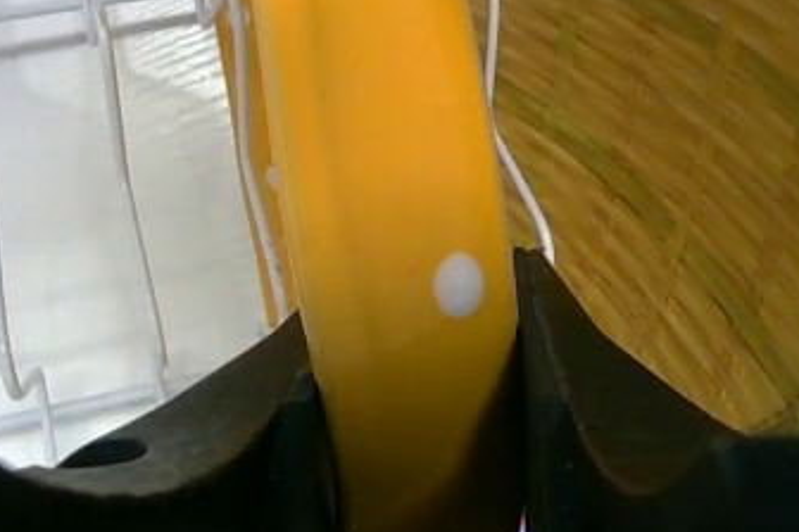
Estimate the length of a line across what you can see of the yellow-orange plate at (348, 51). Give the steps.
Real size ≈ 2.4 cm
Opposite edges: (272, 169), (490, 123)
Size in the image = √((490 - 272)² + (169 - 123)²) = 223 px
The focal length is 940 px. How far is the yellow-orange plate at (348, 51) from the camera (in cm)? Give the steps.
Distance from the camera = focal length × real size / size in the image = 940 × 2.4 / 223 = 10.1 cm
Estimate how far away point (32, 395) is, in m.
0.28
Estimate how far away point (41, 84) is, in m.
0.28
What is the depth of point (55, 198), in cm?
28.2
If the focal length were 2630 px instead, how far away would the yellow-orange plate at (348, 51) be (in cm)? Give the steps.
Distance from the camera = focal length × real size / size in the image = 2630 × 2.4 / 223 = 28.3 cm
